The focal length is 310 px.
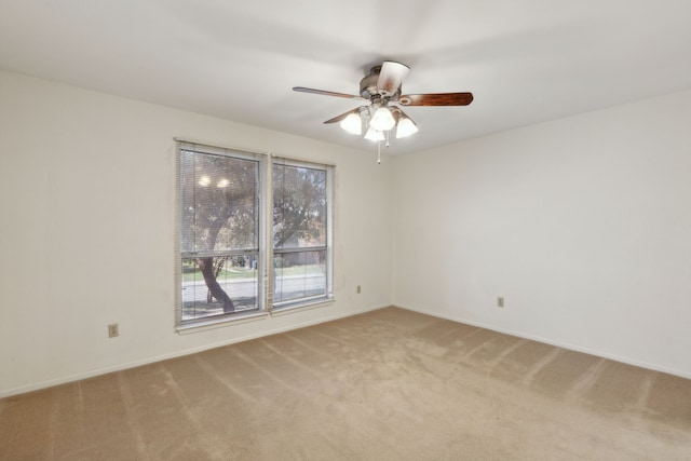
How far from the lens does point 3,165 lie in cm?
231

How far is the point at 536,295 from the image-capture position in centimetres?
350

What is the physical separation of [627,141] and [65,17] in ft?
14.4

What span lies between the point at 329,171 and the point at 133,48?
8.49 ft

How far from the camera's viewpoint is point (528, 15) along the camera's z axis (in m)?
1.70

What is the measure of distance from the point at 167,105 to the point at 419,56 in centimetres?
235

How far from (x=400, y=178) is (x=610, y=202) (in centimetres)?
265

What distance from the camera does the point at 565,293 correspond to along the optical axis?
3279 millimetres

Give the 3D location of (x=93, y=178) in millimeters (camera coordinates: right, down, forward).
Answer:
(-2146, -441, 2641)

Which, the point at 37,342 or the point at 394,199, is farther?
the point at 394,199

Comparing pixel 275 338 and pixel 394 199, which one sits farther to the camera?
pixel 394 199

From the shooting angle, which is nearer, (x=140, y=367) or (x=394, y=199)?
(x=140, y=367)

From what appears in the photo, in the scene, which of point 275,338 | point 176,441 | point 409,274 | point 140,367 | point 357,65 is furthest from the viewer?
point 409,274

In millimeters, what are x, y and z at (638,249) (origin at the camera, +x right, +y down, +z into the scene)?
(2689, 178, 2846)

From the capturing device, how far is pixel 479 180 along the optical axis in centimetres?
400

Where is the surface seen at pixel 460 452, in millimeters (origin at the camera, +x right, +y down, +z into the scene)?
(655, 1266, 1767)

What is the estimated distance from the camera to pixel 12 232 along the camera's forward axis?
2342mm

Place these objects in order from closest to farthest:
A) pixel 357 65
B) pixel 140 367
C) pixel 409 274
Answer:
pixel 357 65
pixel 140 367
pixel 409 274

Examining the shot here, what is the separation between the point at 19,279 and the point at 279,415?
2.24 metres

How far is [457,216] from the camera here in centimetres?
424

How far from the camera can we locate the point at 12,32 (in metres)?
1.87

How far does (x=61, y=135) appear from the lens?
2512 millimetres

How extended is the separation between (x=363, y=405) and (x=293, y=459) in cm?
66
